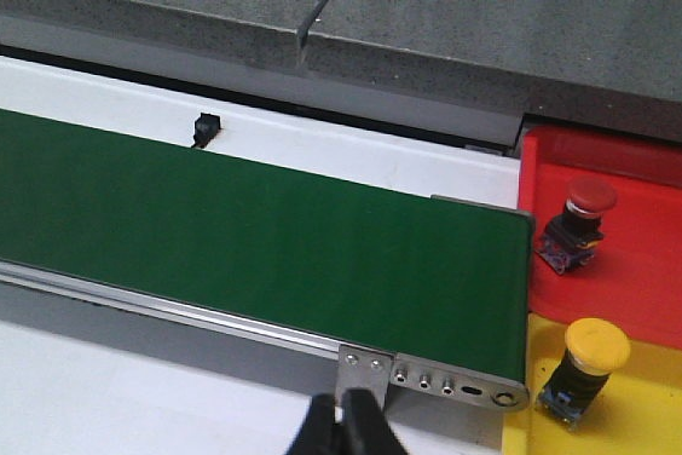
The yellow button sits 355 mm from the camera.
The red tray is at a depth of 498 mm.
The estimated width of the yellow button is 37 mm.
The width of the red cap is 35 mm.
